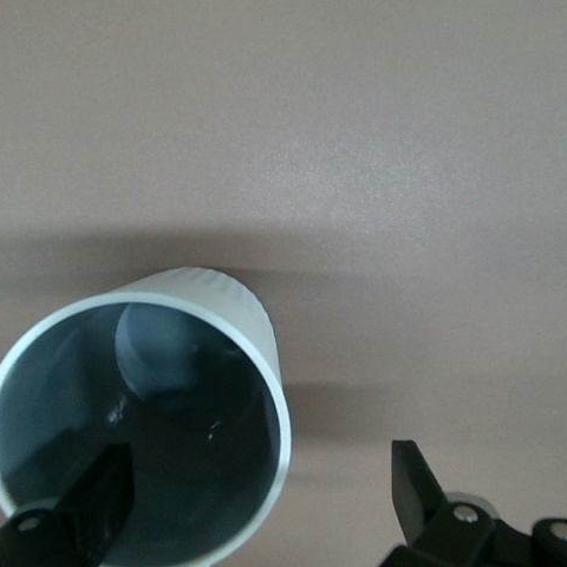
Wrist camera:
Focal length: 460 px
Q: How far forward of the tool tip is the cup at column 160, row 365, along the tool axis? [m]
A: 0.052
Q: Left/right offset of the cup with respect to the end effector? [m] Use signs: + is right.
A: -0.050
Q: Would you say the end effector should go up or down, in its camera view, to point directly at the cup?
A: up
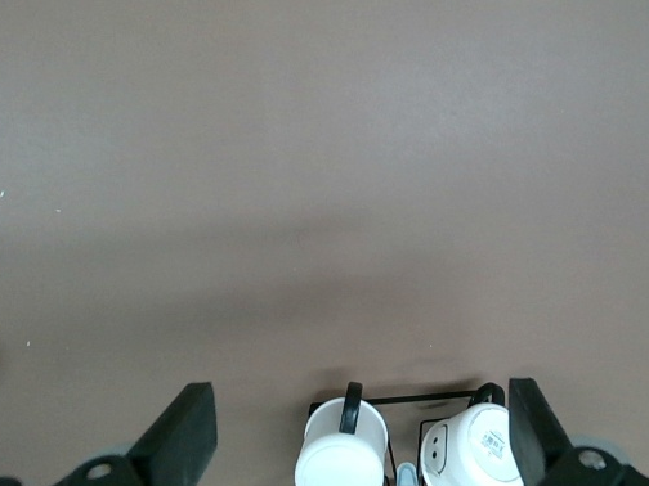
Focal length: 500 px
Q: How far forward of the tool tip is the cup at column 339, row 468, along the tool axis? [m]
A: 0.291
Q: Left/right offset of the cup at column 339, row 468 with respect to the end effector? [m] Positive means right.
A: -0.041
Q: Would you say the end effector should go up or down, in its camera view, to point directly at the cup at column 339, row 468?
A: down
